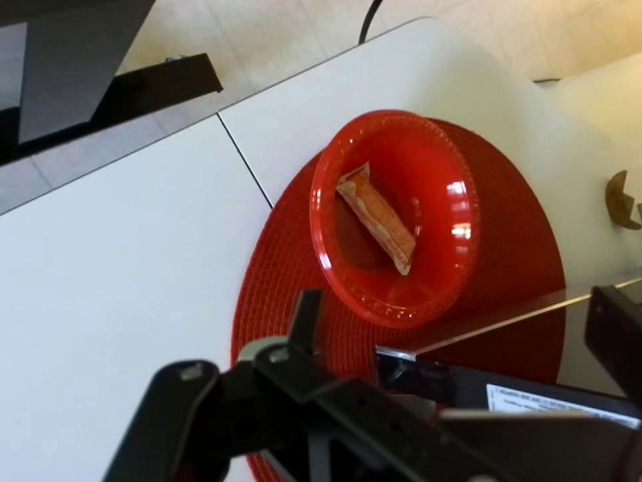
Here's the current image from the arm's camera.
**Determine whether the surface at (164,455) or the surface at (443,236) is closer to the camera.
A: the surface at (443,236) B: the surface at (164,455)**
B

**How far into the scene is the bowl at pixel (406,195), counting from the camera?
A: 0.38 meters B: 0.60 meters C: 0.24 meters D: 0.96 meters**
A

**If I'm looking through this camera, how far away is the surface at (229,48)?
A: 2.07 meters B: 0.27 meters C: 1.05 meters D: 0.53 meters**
C

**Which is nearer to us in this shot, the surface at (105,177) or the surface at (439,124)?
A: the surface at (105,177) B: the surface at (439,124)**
A

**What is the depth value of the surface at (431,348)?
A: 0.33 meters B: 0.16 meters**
A

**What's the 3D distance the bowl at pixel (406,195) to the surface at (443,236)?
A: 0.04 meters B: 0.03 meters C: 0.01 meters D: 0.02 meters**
A

